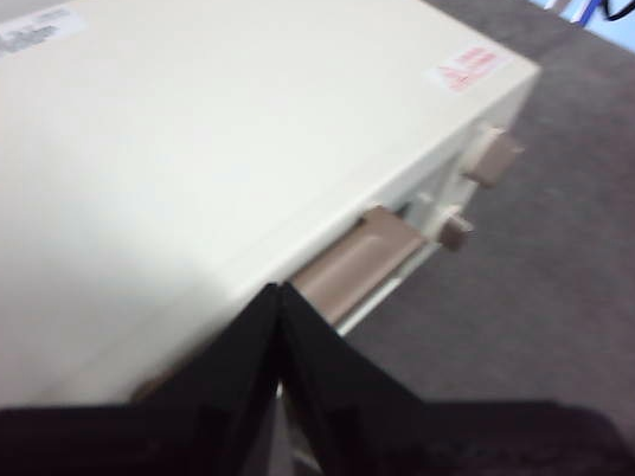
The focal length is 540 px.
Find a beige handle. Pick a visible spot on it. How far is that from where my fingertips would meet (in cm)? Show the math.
Where the fingertips would meet: pixel (282, 321), depth: about 12.3 cm
Beige handle: pixel (363, 274), depth: about 22.1 cm
Ahead = object depth - fingertip depth = 22.1 - 12.3 = 9.8 cm
Right of the fingertips: about 3.4 cm
Down from the fingertips: about 0.4 cm
Distance = sqrt(ahead^2 + right^2 + down^2) = sqrt(9.8^2 + 3.4^2 + 0.4^2) = 10.4 cm
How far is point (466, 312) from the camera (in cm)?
43.5
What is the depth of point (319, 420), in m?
0.08
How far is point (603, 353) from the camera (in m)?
0.42
